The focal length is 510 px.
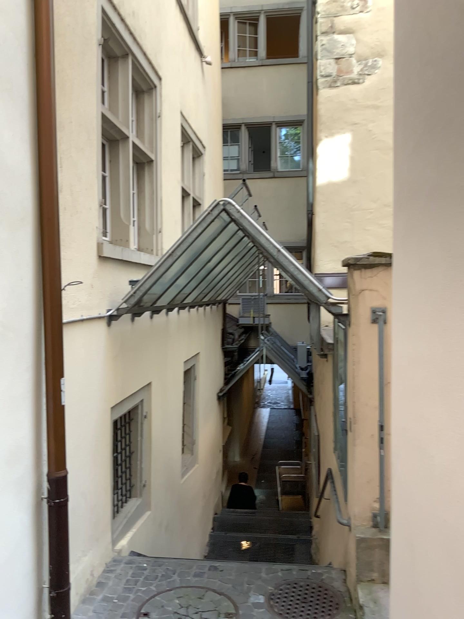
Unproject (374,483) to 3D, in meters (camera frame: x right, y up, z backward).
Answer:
(0.94, -1.17, -3.42)

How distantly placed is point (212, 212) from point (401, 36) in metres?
2.24

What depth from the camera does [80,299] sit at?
347 centimetres

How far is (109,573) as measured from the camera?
3.78m

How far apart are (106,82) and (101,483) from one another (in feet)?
10.3

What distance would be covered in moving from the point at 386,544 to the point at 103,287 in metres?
2.62

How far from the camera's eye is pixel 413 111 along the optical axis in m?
1.69

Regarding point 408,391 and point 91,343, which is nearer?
point 408,391

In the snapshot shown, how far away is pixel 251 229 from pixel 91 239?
1.16 m

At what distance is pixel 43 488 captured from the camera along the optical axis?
8.84 feet

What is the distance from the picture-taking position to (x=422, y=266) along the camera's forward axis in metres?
1.56

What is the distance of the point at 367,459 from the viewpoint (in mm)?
3434

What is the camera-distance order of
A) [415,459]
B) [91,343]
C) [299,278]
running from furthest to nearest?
1. [299,278]
2. [91,343]
3. [415,459]

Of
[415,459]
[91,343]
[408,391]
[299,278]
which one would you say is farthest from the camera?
[299,278]

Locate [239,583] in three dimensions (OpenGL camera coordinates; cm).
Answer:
(5, -198, -370)

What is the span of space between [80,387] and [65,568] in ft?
3.62

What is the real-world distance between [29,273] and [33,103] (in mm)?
835

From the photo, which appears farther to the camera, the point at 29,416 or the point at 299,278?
the point at 299,278

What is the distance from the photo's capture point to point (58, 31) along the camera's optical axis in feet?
9.68

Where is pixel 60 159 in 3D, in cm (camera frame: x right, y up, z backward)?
(-103, 89, -308)

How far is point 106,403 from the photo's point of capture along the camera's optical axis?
155 inches

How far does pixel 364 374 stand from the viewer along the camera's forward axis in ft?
11.1

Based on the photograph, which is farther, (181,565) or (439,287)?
(181,565)
